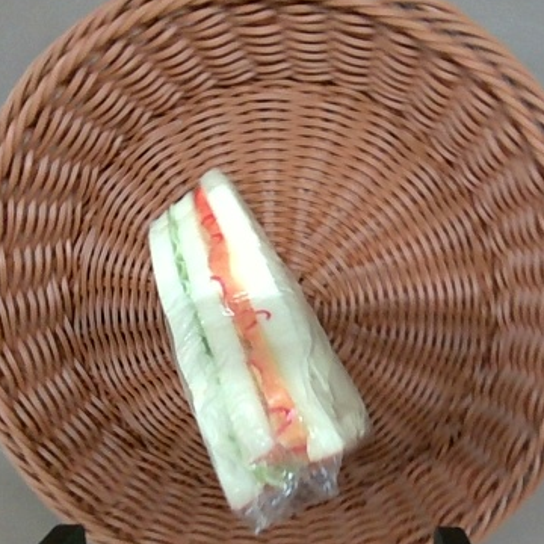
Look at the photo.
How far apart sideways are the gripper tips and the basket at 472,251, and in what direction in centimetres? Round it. Right by 10 cm
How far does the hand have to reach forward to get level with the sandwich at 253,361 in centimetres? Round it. Roughly 7 cm
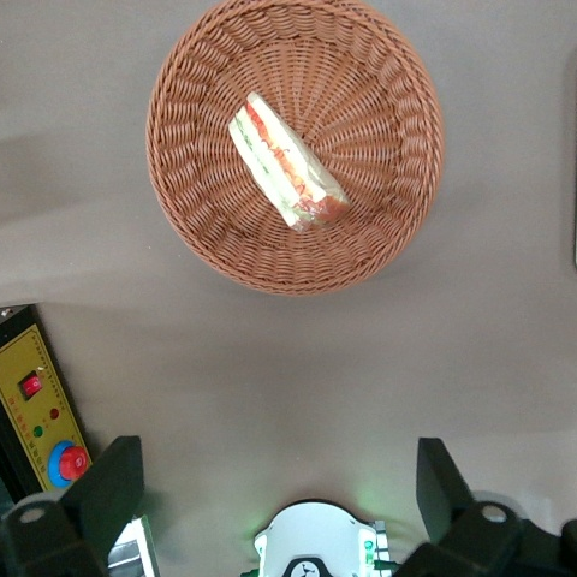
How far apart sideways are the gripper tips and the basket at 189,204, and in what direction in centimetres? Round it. Left by 13 cm
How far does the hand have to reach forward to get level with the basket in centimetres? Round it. Roughly 36 cm
